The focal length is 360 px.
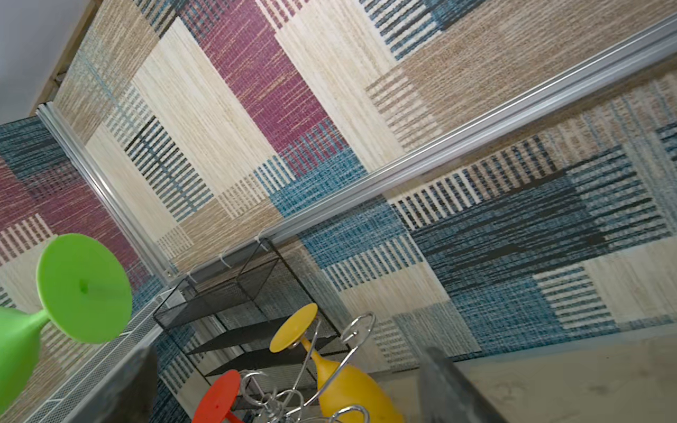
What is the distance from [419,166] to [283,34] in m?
0.30

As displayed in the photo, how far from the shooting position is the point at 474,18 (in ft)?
1.61

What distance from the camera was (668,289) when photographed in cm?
59.4

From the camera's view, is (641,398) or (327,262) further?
(327,262)

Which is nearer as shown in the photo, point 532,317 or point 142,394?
point 142,394

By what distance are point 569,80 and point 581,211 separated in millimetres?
225

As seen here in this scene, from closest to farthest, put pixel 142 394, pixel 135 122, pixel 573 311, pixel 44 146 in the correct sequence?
1. pixel 142 394
2. pixel 573 311
3. pixel 135 122
4. pixel 44 146

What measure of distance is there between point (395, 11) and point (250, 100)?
290 millimetres

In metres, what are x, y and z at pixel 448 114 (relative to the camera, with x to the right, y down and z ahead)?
(0.164, -0.143, 0.569)

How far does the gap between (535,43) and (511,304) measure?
40.9cm

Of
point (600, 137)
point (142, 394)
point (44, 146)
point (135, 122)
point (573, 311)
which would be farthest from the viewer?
point (44, 146)

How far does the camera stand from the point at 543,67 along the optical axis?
1.644ft

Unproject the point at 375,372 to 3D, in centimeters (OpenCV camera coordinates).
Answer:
(7.4, 33.0, 86.2)

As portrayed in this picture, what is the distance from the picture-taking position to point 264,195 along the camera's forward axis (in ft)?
2.44

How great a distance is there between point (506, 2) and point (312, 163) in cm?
37.4

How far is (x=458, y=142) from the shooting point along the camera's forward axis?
51.2 centimetres

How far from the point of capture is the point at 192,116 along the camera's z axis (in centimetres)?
68.9

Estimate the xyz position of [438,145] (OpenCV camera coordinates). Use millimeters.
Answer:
(135, -90, 520)

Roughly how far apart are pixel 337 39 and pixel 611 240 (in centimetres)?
48.9

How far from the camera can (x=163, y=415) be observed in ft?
2.80

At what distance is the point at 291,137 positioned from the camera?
65.9cm

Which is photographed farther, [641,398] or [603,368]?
[603,368]

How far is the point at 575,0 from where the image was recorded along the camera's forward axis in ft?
1.49
